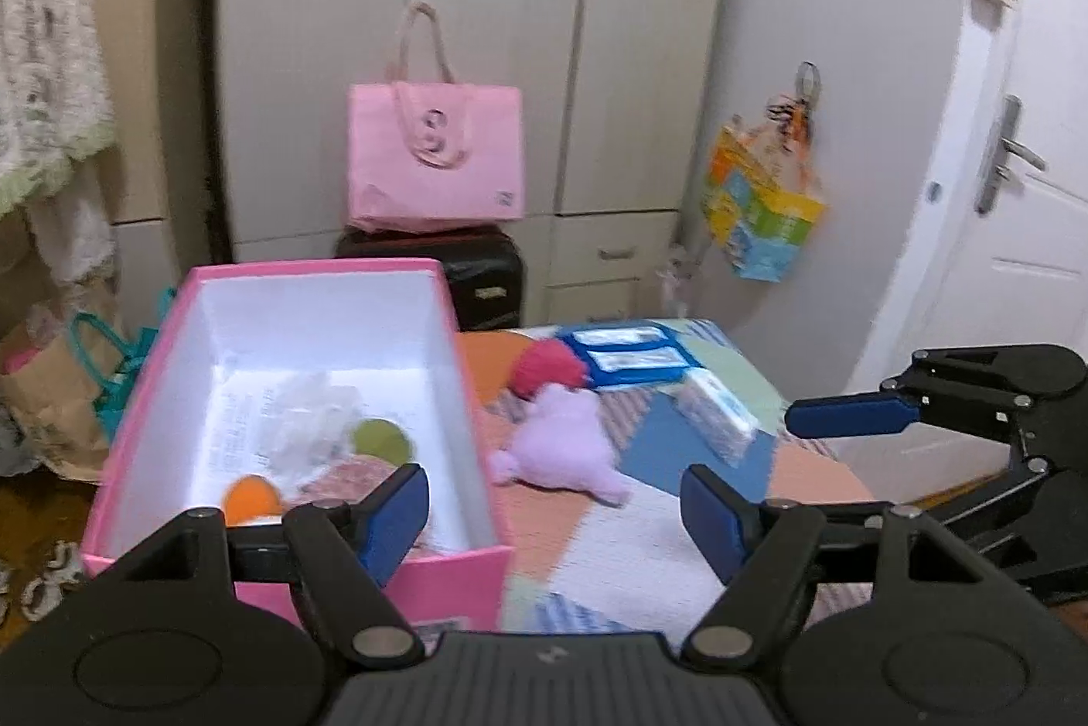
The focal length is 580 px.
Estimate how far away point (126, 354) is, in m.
0.935
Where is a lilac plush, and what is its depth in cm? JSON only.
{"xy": [561, 447], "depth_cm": 41.1}
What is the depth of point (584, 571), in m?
0.358
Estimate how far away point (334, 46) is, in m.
0.905
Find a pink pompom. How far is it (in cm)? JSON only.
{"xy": [548, 360], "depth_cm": 49.4}
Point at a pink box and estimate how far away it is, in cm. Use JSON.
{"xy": [376, 325], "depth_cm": 47.8}
